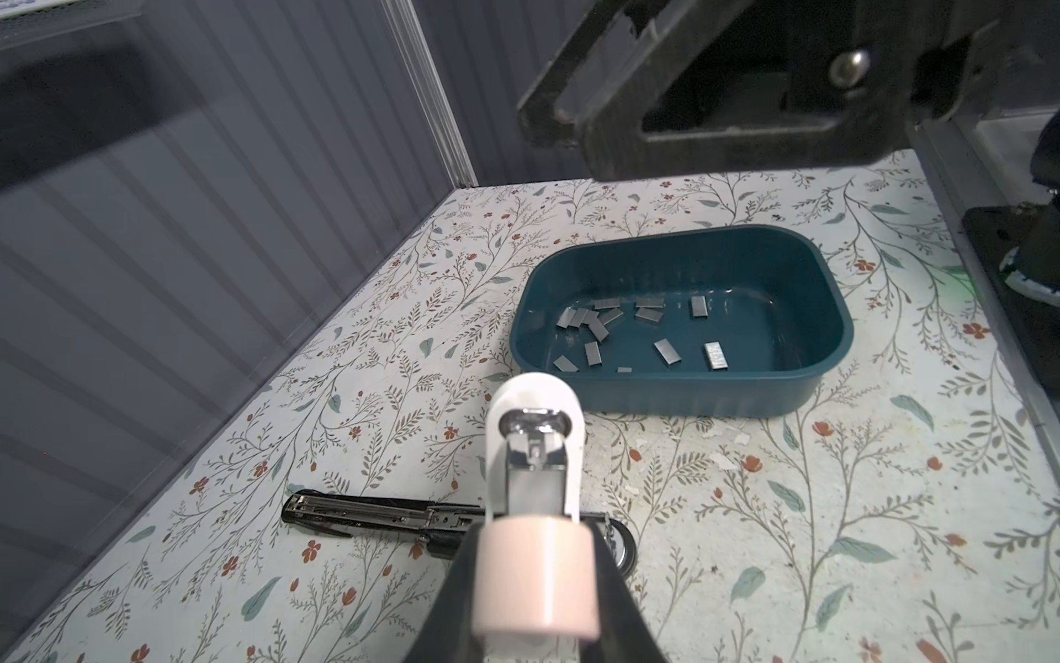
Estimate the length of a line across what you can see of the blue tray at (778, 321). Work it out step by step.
Physical size: about 16.8 cm
Edge pixels: (681, 232), (681, 415)
Size in the image = 415 - 232 = 183 px
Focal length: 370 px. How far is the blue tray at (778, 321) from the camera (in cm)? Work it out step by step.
Depth = focal length * physical size / size in the image = 370 * 16.8 / 183 = 34.0 cm
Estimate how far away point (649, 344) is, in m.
0.358
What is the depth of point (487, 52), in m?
0.643
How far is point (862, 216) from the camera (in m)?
0.397
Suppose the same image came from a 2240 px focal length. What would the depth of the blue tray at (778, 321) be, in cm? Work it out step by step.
Depth = focal length * physical size / size in the image = 2240 * 16.8 / 183 = 205.6 cm
